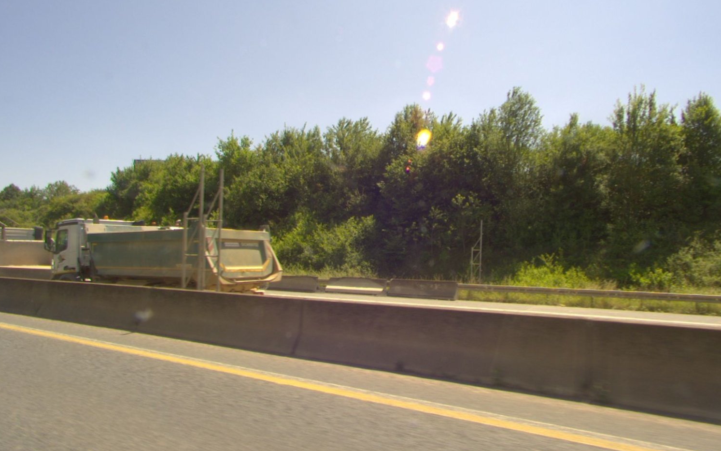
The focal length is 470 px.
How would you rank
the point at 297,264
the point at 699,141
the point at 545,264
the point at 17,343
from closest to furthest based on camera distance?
the point at 17,343 < the point at 545,264 < the point at 699,141 < the point at 297,264

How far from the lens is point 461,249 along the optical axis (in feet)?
106

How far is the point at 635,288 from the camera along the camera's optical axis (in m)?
22.6

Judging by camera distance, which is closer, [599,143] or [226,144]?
[599,143]

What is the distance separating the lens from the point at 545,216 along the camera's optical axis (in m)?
29.8

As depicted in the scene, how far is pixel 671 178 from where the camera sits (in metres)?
26.5

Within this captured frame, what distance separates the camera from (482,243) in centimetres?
3162

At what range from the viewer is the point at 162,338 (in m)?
8.19

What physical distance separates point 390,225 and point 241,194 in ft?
54.8

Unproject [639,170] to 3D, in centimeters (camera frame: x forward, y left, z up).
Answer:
(2669, -1607, 302)

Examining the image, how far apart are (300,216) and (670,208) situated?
27.3m

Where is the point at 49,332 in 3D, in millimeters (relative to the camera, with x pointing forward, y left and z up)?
(8825, 5631, -1869)

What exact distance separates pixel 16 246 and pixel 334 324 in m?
23.7

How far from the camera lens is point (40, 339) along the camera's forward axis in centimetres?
816

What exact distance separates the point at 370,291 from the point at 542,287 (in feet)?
30.5

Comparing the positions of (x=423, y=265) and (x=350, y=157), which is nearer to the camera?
(x=423, y=265)

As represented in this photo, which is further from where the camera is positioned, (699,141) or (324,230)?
(324,230)

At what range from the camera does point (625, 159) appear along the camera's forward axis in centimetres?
2707

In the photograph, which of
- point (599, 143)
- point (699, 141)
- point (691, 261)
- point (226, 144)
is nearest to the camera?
point (691, 261)

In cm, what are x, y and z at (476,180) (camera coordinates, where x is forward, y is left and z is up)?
(3324, -824, 304)

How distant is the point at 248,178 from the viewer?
46146 millimetres

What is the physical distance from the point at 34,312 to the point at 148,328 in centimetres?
446

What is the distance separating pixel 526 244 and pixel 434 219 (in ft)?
24.7
